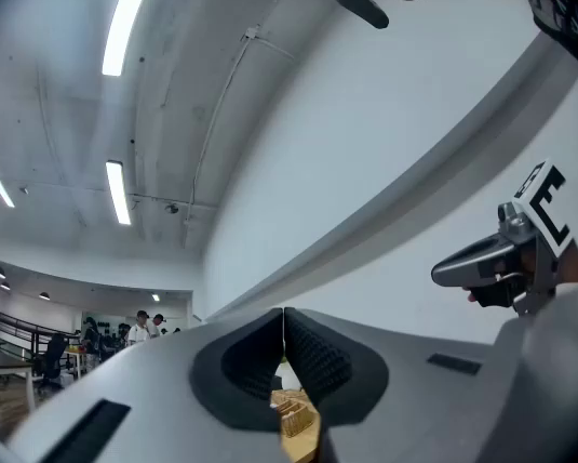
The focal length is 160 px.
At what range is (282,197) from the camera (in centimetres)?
98.5

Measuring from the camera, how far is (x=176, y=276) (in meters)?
2.885

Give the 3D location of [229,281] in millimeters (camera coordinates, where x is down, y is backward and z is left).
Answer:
(529, -1595, 616)

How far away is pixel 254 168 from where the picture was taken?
1441 mm

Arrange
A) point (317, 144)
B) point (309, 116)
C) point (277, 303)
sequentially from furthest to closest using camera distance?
point (277, 303)
point (309, 116)
point (317, 144)

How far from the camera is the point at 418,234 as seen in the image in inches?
20.64

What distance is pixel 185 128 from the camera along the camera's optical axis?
60.22 inches

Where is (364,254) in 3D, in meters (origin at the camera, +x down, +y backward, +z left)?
(0.104, -0.695, -0.338)

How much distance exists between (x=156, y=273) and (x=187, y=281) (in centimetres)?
67.4

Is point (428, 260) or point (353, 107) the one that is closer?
point (428, 260)

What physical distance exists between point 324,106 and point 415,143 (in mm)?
583

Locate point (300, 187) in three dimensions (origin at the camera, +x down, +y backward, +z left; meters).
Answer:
(-0.234, -0.853, -0.065)

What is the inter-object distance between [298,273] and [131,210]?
3.082 m

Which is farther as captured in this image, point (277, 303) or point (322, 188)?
point (277, 303)

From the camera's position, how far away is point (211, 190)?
221.1cm

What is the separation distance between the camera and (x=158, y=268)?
8.918 feet

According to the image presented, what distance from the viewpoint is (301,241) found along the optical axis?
79.1 cm

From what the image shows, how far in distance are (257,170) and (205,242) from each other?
2355 millimetres

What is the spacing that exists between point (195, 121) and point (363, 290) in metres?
2.263

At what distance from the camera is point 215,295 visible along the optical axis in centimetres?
203.0

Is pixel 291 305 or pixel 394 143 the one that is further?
pixel 291 305

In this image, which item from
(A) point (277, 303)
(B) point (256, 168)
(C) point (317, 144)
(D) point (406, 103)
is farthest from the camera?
(B) point (256, 168)

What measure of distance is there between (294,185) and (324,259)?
17.37 inches
